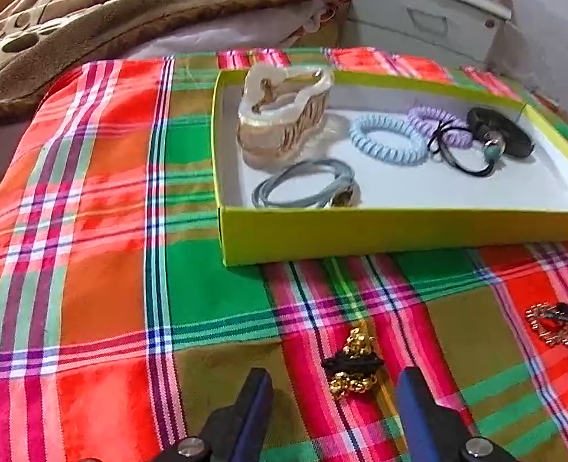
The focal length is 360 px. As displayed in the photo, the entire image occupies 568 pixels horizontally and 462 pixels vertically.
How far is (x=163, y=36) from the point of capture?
452 millimetres

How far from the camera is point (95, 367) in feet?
0.398

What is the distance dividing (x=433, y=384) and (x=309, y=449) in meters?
0.058

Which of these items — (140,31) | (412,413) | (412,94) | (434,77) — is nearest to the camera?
(412,413)

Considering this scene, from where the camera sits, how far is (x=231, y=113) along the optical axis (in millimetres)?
244

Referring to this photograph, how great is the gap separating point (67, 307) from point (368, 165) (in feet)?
0.598

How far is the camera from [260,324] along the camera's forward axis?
14.2 cm

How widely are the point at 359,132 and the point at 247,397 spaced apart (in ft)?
0.608

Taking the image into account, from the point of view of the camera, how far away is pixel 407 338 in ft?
0.467

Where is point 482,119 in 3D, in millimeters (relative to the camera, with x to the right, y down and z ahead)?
(167, -103, 272)

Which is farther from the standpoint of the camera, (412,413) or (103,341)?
(103,341)

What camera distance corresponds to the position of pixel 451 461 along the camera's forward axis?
0.205ft

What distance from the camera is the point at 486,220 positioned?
0.521 feet

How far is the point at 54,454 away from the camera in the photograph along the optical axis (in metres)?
0.096

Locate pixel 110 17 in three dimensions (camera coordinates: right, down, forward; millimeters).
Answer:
(-257, -312, 414)

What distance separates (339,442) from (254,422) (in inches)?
1.71

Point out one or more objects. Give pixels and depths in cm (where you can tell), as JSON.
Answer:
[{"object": "yellow-green box", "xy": [398, 232], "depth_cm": 15.8}, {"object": "plaid cloth", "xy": [103, 291], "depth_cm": 14.6}, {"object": "small gold-and-black trinket", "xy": [355, 371], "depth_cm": 12.3}, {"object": "blue coil tie", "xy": [389, 137]}, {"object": "grey hair tie", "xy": [303, 185]}, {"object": "brown blanket", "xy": [43, 31]}]

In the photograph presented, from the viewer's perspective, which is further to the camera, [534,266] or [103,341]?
[534,266]
